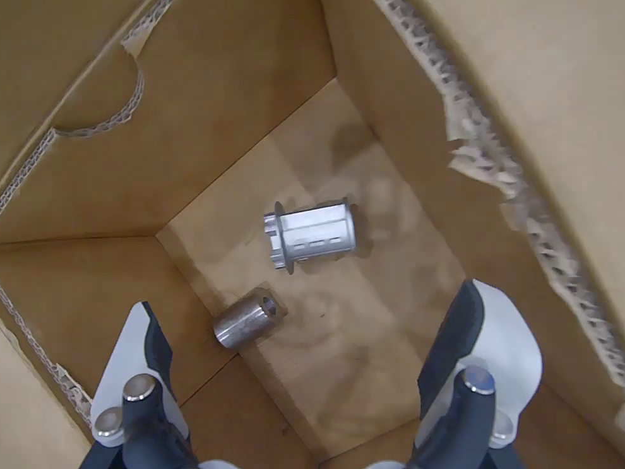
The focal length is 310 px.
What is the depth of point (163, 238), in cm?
28.8
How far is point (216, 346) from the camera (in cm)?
27.4
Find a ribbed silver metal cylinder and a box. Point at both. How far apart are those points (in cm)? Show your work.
Ribbed silver metal cylinder: pixel (255, 312), depth ≈ 25.1 cm
Box: pixel (146, 97), depth ≈ 14.3 cm
Difference across the image ≈ 12.4 cm
Depth difference = 25.1 - 14.3 = 10.8 cm
Straight-line distance = √(difference across the image² + depth difference²) = √(12.4² + 10.8²) = 16.4 cm
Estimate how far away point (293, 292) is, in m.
0.278
